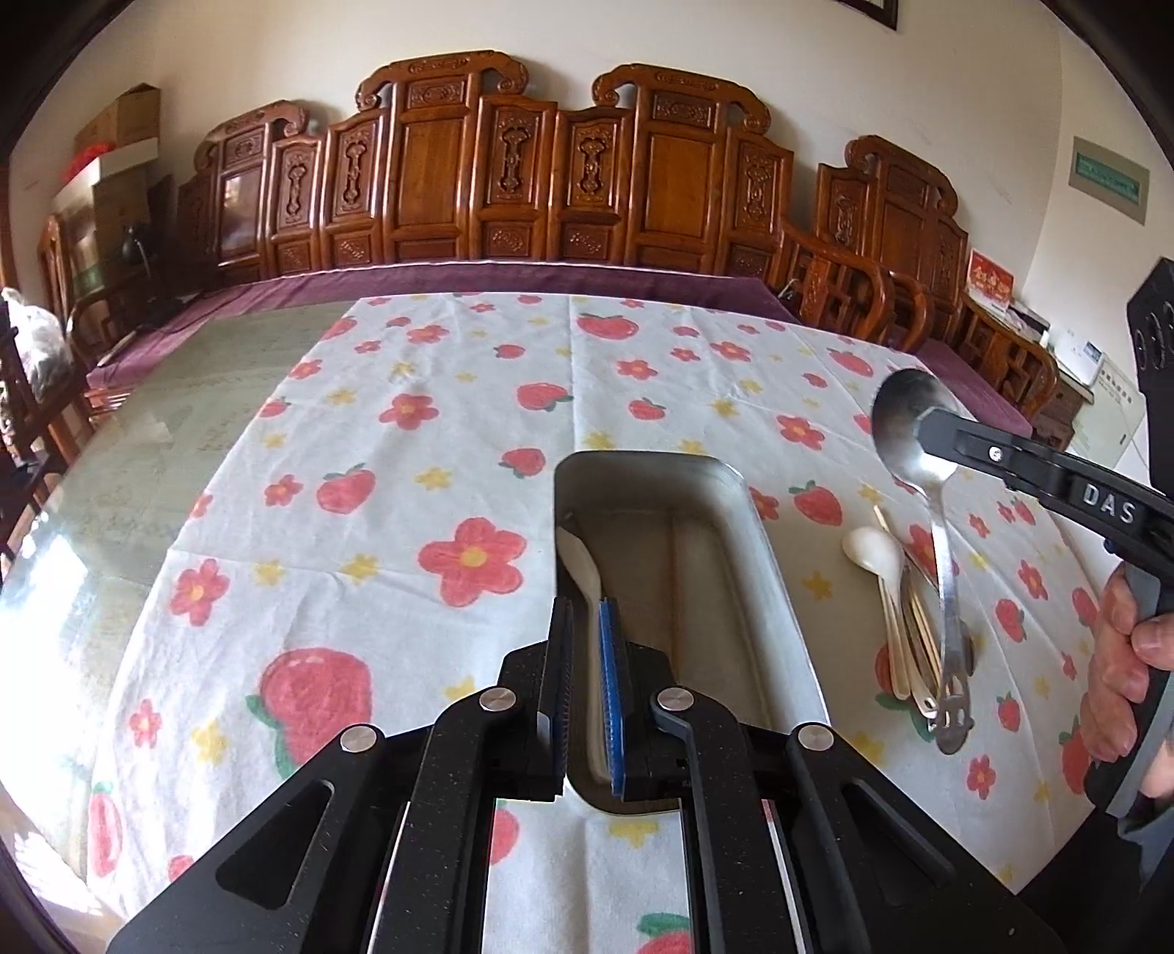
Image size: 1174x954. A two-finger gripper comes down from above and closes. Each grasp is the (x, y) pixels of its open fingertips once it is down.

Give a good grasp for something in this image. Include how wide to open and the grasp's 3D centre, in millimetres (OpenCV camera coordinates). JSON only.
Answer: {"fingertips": [[828, 560], [906, 555]], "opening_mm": 88, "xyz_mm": [222, 45, 299]}

